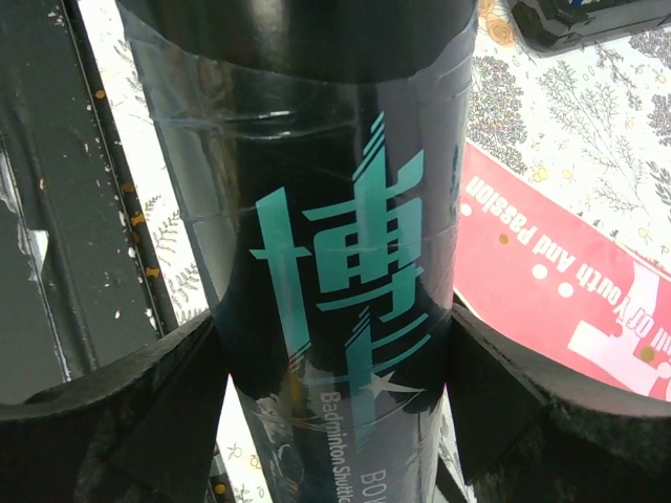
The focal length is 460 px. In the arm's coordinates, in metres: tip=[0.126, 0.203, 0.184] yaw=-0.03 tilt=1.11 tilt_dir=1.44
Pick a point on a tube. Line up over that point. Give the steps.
Tube: pixel (306, 91)
Spot straight below the gripper: (335, 312)
Offset right in the image ≈ -0.020 m
Offset up in the image ≈ 0.025 m
Image right, in the arm's axes = (cos(yaw), sin(yaw)) = (cos(-0.03), sin(-0.03)) = (1.000, -0.030)
Image up, in the arm's axes = (-sin(yaw), cos(yaw)) = (0.030, 1.000)
Move = offset right * image right + offset up * image up = -0.020 * (1.000, -0.030) + 0.025 * (0.030, 1.000) = (-0.019, 0.026) m
Goal = tip + move = (0.126, 0.203) + (-0.019, 0.026) = (0.107, 0.229) m
Length of the move = sqrt((-0.019)^2 + 0.026^2) = 0.032 m
Already lined up (within 0.02 m)? 0.032 >= 0.02, so no
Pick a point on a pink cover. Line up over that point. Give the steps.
Pink cover: pixel (576, 298)
Spot straight below the gripper: (335, 312)
Offset right in the image ≈ 0.224 m
Offset up in the image ≈ 0.032 m
Image right, in the arm's axes = (cos(yaw), sin(yaw)) = (cos(-0.03), sin(-0.03)) = (1.000, -0.030)
Image up, in the arm's axes = (-sin(yaw), cos(yaw)) = (0.030, 1.000)
Move = offset right * image right + offset up * image up = 0.224 * (1.000, -0.030) + 0.032 * (0.030, 1.000) = (0.225, 0.025) m
Goal = tip + move = (0.126, 0.203) + (0.225, 0.025) = (0.351, 0.228) m
Length of the move = sqrt(0.225^2 + 0.025^2) = 0.226 m
Already lined up (within 0.02 m)? 0.226 >= 0.02, so no
